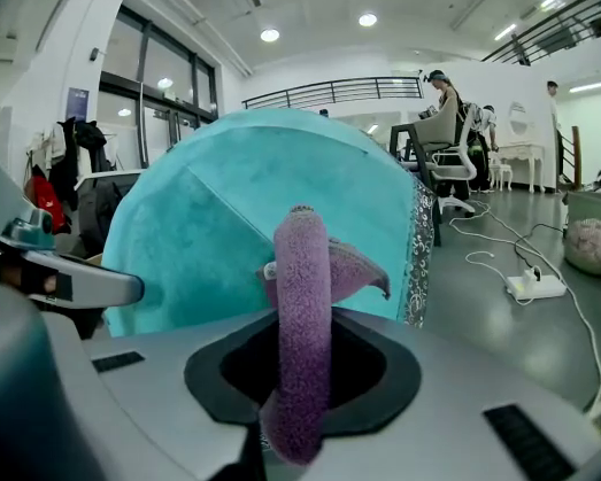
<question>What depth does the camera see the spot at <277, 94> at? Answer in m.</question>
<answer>4.634 m</answer>
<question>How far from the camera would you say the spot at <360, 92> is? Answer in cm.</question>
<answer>417.5 cm</answer>
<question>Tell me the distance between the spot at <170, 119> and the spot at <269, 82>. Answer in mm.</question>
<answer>3824 mm</answer>
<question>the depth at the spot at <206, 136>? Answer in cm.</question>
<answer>28.3 cm</answer>
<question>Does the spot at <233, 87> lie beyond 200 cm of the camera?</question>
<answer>yes</answer>
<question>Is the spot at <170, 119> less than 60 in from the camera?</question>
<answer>no</answer>
